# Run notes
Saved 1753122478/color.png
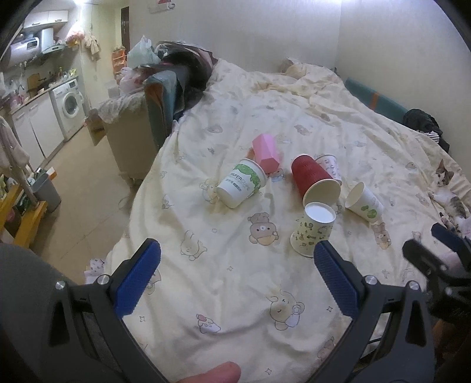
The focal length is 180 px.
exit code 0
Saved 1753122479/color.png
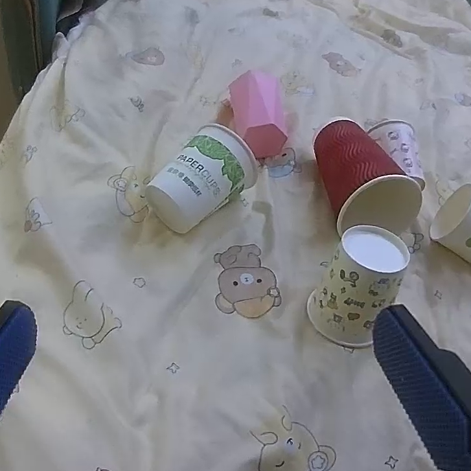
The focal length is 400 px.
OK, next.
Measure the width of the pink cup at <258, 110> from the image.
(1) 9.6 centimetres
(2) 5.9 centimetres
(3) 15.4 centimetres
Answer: 2
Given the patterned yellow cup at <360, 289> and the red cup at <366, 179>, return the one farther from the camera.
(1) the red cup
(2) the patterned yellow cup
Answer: 1
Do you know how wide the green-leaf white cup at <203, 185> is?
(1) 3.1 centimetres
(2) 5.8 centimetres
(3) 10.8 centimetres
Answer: 2
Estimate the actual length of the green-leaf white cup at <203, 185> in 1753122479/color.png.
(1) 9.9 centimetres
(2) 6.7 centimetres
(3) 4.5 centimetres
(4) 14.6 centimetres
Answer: 1
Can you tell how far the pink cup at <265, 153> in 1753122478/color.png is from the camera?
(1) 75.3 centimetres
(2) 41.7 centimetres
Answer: 2
